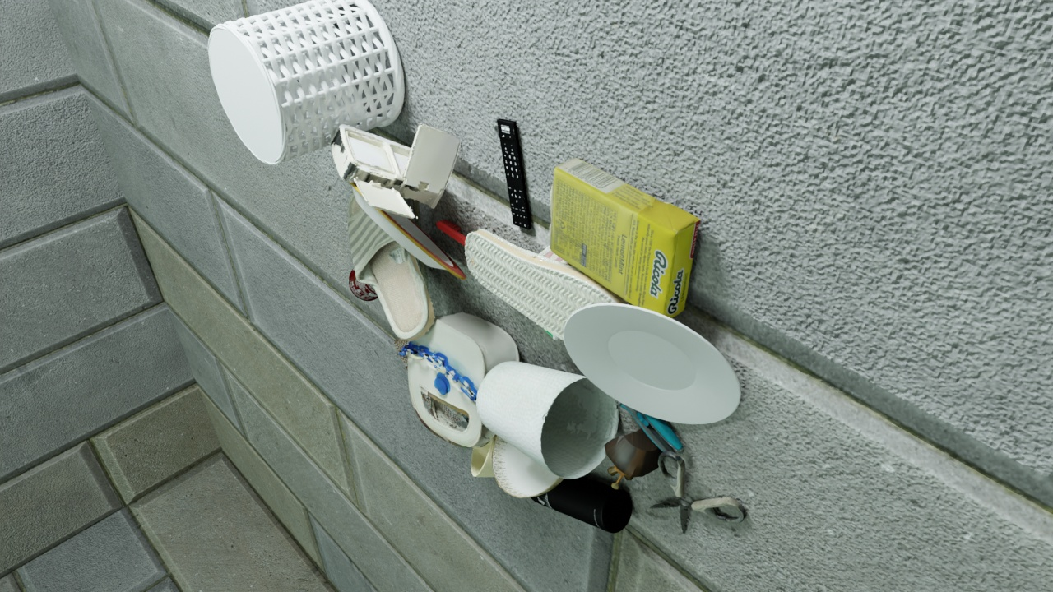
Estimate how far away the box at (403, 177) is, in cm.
95.8
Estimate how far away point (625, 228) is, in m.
0.79
